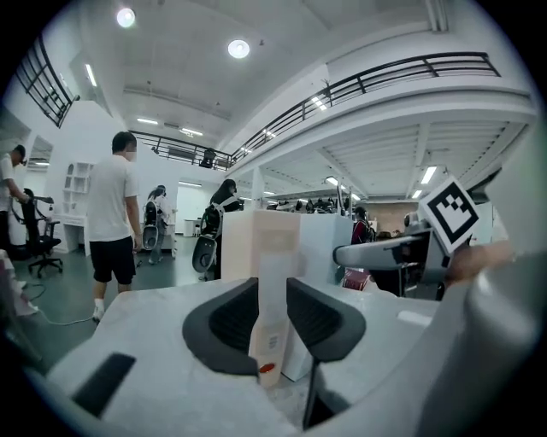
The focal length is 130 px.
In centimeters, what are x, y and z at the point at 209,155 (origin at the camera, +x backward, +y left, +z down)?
(-481.6, 267.5, -248.4)

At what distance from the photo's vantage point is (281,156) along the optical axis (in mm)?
2747

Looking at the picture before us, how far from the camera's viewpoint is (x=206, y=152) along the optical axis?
4.698m

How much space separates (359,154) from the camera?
2.720m

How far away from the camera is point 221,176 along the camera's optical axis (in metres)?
5.128

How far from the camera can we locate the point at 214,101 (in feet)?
14.042

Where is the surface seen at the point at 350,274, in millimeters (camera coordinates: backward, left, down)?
(-623, -434, 337)

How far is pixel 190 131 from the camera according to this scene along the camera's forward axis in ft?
18.822

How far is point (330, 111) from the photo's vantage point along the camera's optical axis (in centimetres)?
172.1

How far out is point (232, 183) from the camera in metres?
1.753

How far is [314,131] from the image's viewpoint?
2.058 m
